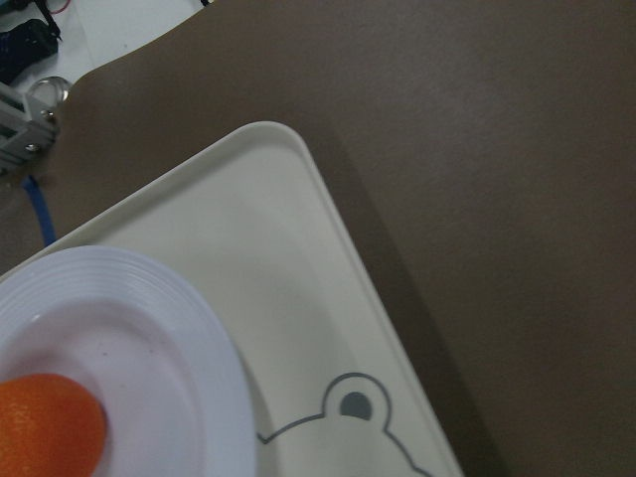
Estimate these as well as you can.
(1) Range to pixel x=192, y=142?
Solution: 29.5 cm
(2) Now determine: pixel x=535, y=126 or pixel x=69, y=315, which is farther from the camera?
Solution: pixel x=69, y=315
(3) Let me check the distance from pixel x=457, y=264 to pixel x=535, y=126.
Solution: 8.0 cm
